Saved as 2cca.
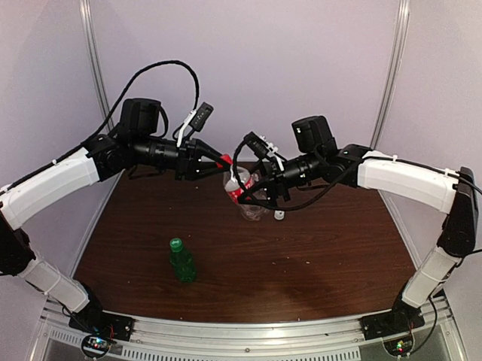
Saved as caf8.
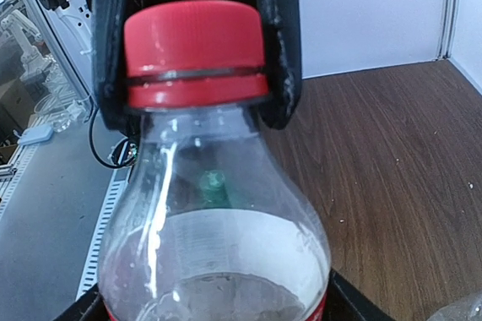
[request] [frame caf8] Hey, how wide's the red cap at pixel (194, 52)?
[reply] Approximately 1.9 cm.
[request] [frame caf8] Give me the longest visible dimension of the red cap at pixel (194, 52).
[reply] Best guess, 2.7 cm.
